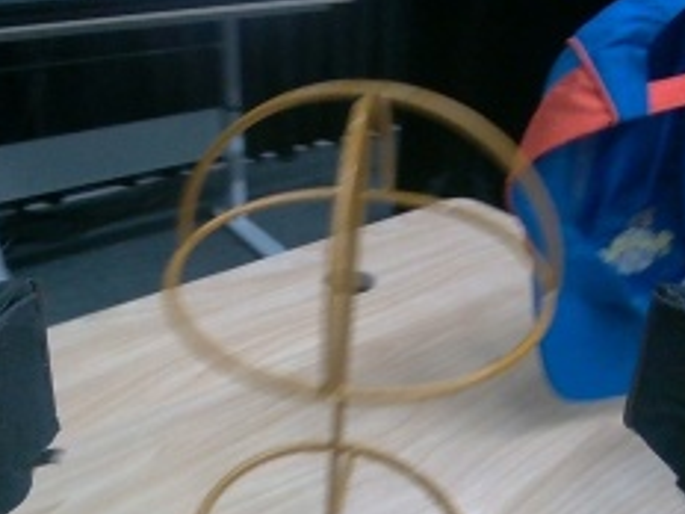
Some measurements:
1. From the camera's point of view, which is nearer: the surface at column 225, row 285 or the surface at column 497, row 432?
the surface at column 497, row 432
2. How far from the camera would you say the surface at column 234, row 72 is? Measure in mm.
~1826 mm
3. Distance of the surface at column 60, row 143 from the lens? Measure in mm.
~1658 mm
